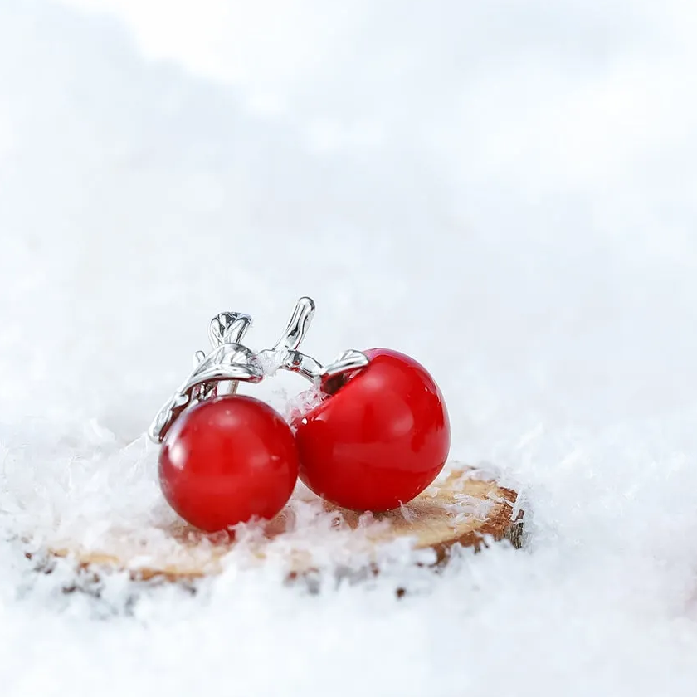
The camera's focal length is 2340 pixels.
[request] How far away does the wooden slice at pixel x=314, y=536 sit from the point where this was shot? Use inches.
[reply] 5.7
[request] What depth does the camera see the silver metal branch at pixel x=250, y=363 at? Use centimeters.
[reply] 14.8
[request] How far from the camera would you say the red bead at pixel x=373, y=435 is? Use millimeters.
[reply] 143
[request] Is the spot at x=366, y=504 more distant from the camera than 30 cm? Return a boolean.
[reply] false
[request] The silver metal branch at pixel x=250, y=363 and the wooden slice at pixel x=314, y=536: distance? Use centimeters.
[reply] 1.2
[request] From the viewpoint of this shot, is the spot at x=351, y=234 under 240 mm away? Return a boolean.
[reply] true
